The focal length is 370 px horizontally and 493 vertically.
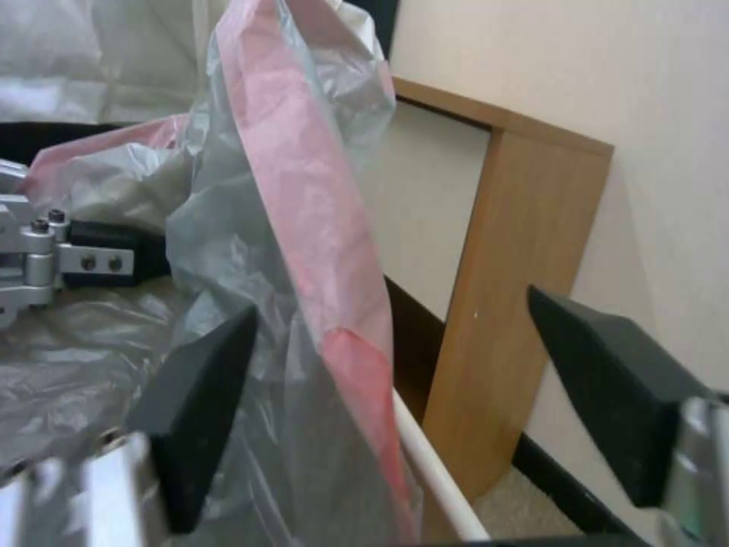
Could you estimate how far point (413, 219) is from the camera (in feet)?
1.297

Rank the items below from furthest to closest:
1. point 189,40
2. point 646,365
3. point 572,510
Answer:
point 572,510 > point 189,40 > point 646,365

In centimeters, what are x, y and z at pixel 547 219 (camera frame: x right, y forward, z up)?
(21.4, 43.4, 5.0)

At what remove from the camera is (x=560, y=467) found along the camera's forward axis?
620 mm

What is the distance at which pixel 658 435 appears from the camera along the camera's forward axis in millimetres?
78

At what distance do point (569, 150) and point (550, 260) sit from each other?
4.52 inches

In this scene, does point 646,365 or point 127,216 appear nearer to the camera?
point 646,365

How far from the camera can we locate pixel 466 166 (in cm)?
34.4

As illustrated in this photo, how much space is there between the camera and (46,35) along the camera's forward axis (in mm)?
405

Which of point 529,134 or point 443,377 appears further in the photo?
point 443,377

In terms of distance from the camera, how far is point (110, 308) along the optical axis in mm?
164

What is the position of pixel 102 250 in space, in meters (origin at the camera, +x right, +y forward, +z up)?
(-0.111, 0.154, 0.008)

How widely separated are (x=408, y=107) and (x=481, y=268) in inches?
5.70

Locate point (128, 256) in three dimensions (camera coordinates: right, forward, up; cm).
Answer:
(-10.3, 16.0, 0.6)

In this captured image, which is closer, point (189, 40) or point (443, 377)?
point (443, 377)

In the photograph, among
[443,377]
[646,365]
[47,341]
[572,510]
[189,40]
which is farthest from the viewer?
[572,510]

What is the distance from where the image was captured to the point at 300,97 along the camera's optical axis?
121 millimetres

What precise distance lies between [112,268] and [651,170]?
61.3cm

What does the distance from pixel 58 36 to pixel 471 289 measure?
501mm

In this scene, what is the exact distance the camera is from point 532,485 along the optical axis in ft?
2.119

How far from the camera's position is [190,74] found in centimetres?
48.1

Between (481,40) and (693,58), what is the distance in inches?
12.23

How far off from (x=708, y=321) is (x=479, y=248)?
0.357 metres
